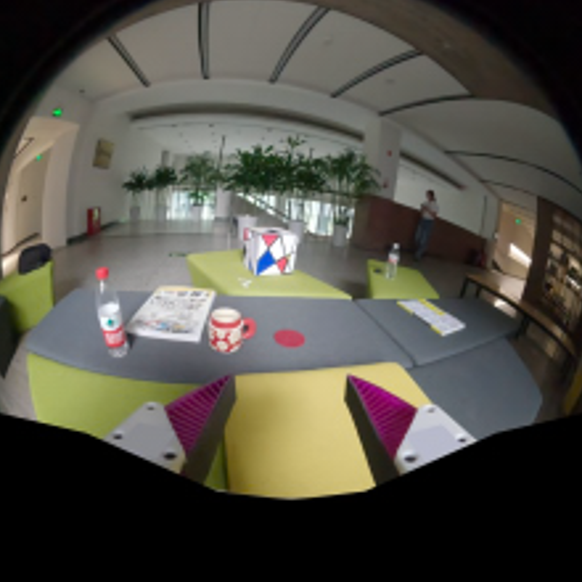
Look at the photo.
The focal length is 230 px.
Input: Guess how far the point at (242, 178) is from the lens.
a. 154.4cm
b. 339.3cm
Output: b.
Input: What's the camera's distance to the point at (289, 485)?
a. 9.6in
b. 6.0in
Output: a.
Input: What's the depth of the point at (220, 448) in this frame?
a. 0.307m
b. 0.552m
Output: a.
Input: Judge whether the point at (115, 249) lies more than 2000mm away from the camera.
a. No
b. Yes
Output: b.
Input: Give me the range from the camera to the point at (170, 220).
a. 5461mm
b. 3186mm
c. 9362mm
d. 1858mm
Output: a.
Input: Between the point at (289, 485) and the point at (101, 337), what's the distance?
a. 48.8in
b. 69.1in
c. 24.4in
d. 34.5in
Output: c.
